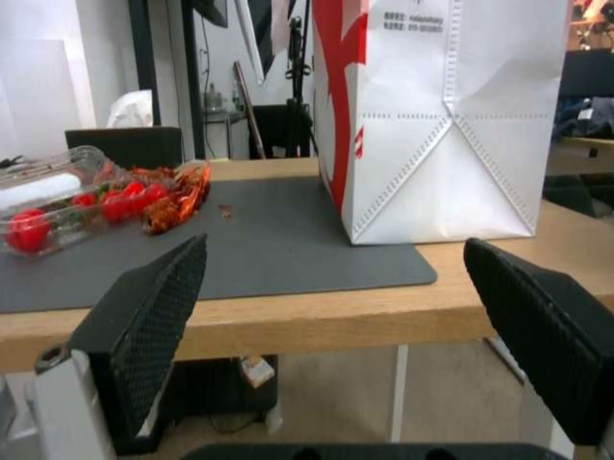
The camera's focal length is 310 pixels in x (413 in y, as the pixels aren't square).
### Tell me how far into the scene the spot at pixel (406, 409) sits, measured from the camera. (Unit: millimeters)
About 1209 mm.

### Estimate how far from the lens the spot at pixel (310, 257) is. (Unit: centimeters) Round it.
29 cm.

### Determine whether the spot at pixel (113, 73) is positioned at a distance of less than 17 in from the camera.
no

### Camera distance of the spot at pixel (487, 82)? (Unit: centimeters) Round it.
Somewhere near 28 cm.

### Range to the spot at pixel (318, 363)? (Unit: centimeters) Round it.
146 cm from the camera.

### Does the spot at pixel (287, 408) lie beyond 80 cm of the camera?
yes

